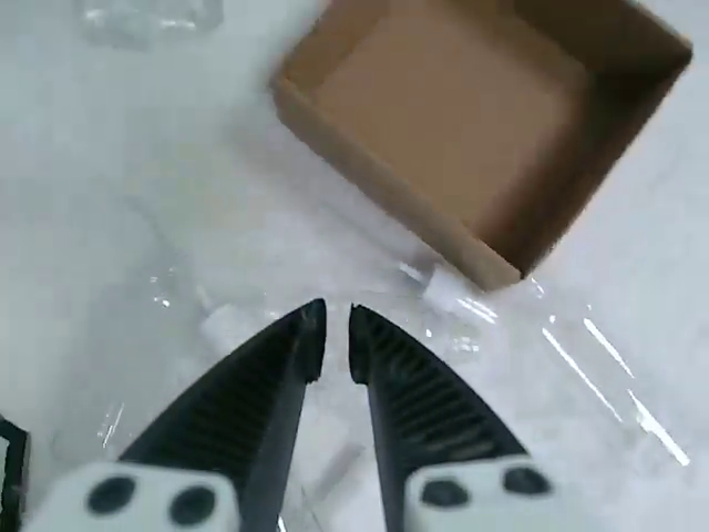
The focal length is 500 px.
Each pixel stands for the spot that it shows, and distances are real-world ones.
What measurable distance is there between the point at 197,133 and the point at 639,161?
0.872 ft

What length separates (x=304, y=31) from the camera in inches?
12.33

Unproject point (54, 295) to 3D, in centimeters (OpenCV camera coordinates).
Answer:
(-17.4, 1.6, 28.0)

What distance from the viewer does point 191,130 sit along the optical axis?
0.980 ft

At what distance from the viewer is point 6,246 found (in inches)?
11.19

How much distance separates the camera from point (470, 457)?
0.085 metres

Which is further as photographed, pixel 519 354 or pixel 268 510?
pixel 519 354

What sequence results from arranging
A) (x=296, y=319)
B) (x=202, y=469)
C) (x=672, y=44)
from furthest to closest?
1. (x=672, y=44)
2. (x=296, y=319)
3. (x=202, y=469)

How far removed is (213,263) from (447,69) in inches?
7.24

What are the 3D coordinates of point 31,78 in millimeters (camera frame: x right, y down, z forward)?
(-203, -114, 302)

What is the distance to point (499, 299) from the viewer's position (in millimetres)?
286

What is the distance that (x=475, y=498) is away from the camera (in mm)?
75

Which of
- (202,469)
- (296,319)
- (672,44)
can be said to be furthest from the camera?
(672,44)

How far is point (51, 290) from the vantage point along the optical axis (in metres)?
0.280

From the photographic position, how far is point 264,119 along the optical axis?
30.1 cm

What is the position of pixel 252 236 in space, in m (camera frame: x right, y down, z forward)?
(-0.066, -0.017, 0.288)

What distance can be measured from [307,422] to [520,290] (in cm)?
14.0

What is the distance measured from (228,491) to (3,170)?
0.996 feet

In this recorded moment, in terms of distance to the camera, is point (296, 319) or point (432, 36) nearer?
point (296, 319)

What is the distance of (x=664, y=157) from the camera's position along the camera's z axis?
303mm

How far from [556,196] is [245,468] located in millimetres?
263

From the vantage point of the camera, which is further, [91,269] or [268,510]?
[91,269]

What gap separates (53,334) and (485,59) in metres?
0.299
